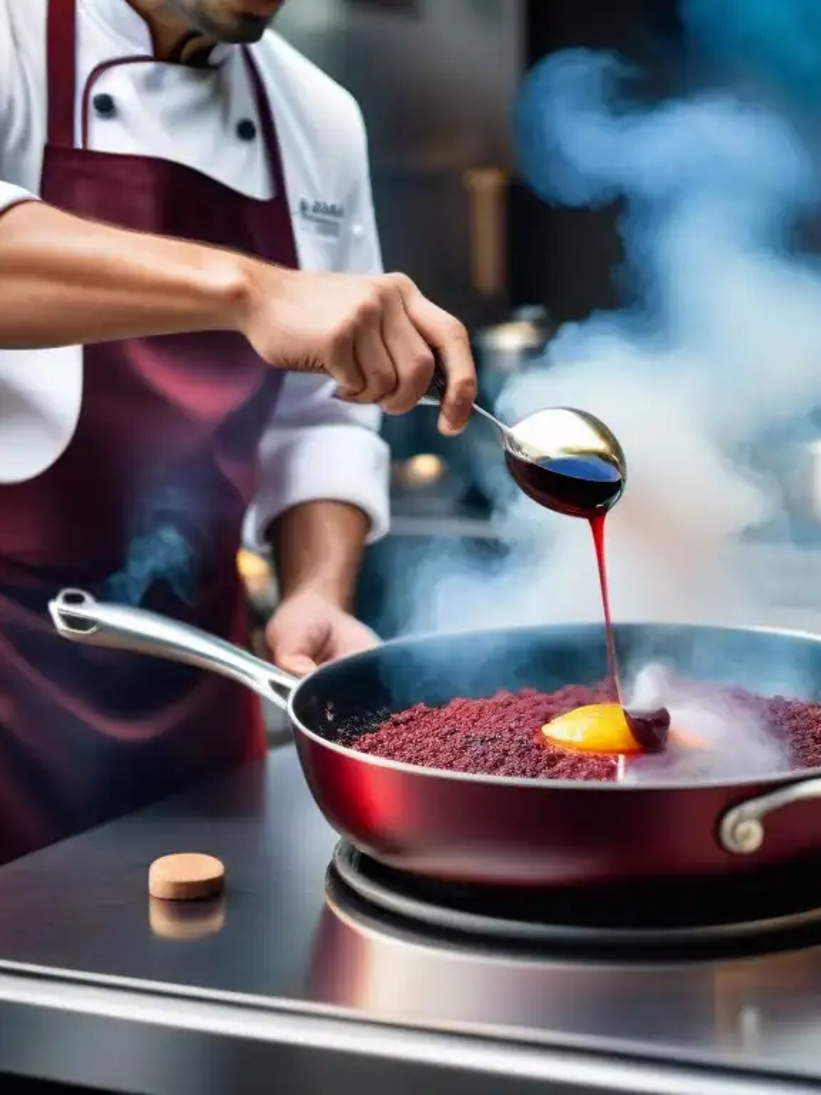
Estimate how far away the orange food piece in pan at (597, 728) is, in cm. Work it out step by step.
Edge pixels: (541, 729), (631, 730)
Physical size: about 7.0 cm
Size in the image = sqrt((631 - 541)^2 + (730 - 729)^2) = 90 px
Focal length: about 1700 px
Depth = focal length * physical size / size in the image = 1700 * 7.0 / 90 = 132.2 cm
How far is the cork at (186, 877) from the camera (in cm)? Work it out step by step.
Edge pixels: (148, 876), (225, 876)
Physical size: about 5.5 cm
Size in the image = 225 - 148 = 77 px
Depth = focal length * physical size / size in the image = 1700 * 5.5 / 77 = 121.4 cm
